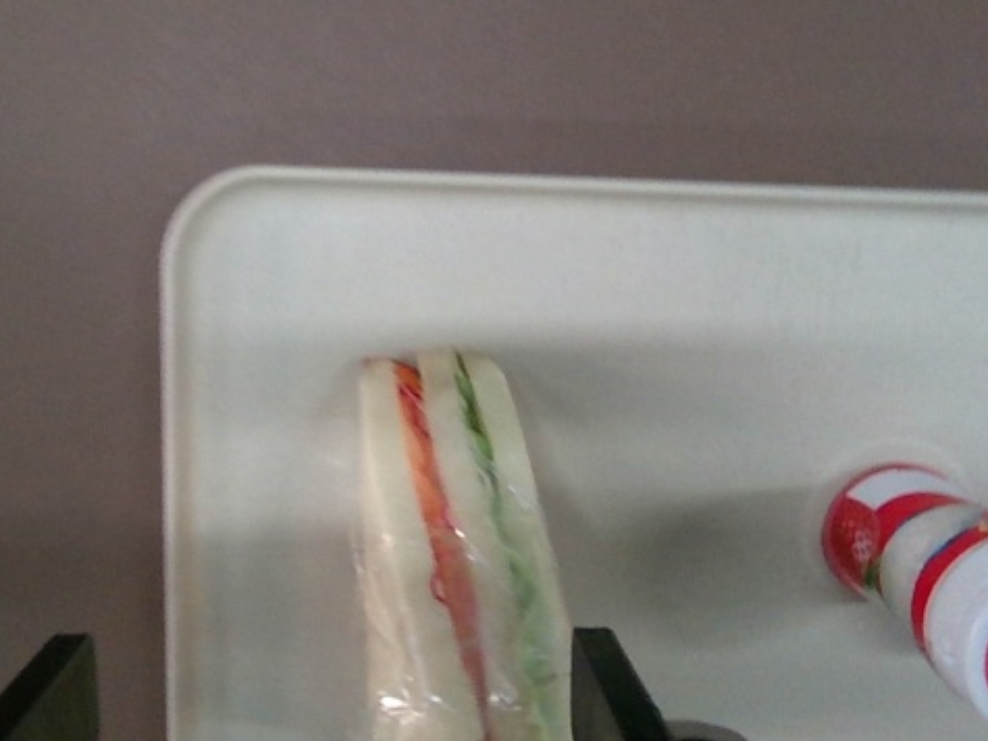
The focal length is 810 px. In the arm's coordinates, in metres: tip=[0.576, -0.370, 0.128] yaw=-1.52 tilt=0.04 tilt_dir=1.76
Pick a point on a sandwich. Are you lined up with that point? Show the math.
Sandwich: at (460, 610)
Spot straight below the gripper: (358, 470)
Offset right in the image ≈ 0.030 m
Offset up in the image ≈ -0.027 m
Image right, in the arm's axes = (cos(yaw), sin(yaw)) = (cos(-1.52), sin(-1.52)) = (0.051, -0.999)
Image up, in the arm's axes = (-sin(yaw), cos(yaw)) = (0.999, 0.051)
Move = offset right × image right + offset up × image up = 0.030 × (0.051, -0.999) + (-0.027) × (0.999, 0.051) = (-0.025, -0.031) m
Goal = tip + move = (0.576, -0.370) + (-0.025, -0.031) = (0.551, -0.401) m
Distance to move = √((-0.025)² + (-0.031)²) = 0.040 m
Lined up (within 0.02 m)? 0.040 ≥ 0.02, so no
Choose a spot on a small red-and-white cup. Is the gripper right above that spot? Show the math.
Small red-and-white cup: at (951, 590)
Spot straight below the gripper: (358, 470)
Offset right in the image ≈ 0.160 m
Offset up in the image ≈ -0.022 m
Image right, in the arm's axes = (cos(yaw), sin(yaw)) = (cos(-1.52), sin(-1.52)) = (0.051, -0.999)
Image up, in the arm's axes = (-sin(yaw), cos(yaw)) = (0.999, 0.051)
Move = offset right × image right + offset up × image up = 0.160 × (0.051, -0.999) + (-0.022) × (0.999, 0.051) = (-0.014, -0.161) m
Goal = tip + move = (0.576, -0.370) + (-0.014, -0.161) = (0.562, -0.531) m
Distance to move = √((-0.014)² + (-0.161)²) = 0.162 m
Lined up (within 0.02 m)? 0.162 ≥ 0.02, so no
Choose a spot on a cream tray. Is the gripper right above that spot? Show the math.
Cream tray: at (697, 284)
Spot straight below the gripper: (358, 470)
Offset right in the image ≈ 0.113 m
Offset up in the image ≈ 0.053 m
Image right, in the arm's axes = (cos(yaw), sin(yaw)) = (cos(-1.52), sin(-1.52)) = (0.051, -0.999)
Image up, in the arm's axes = (-sin(yaw), cos(yaw)) = (0.999, 0.051)
Move = offset right × image right + offset up × image up = 0.113 × (0.051, -0.999) + 0.053 × (0.999, 0.051) = (0.059, -0.110) m
Goal = tip + move = (0.576, -0.370) + (0.059, -0.110) = (0.635, -0.480) m
Distance to move = √(0.059² + (-0.110)²) = 0.125 m
Lined up (within 0.02 m)? 0.125 ≥ 0.02, so no
